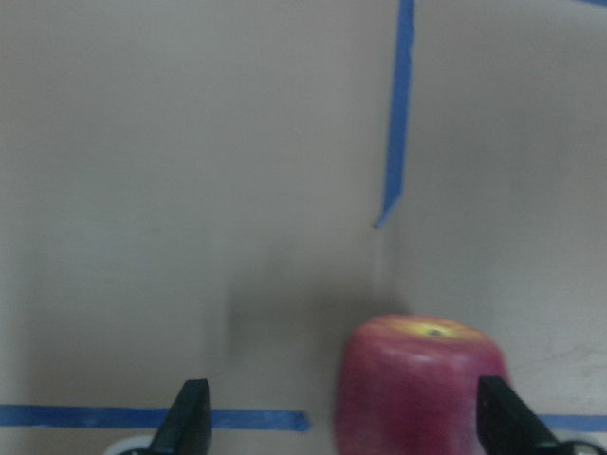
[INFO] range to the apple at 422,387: 16.4 centimetres
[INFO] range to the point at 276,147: 21.2 centimetres
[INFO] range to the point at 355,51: 21.8 centimetres
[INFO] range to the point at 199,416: 13.3 centimetres
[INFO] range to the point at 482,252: 23.2 centimetres
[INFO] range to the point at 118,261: 20.2 centimetres
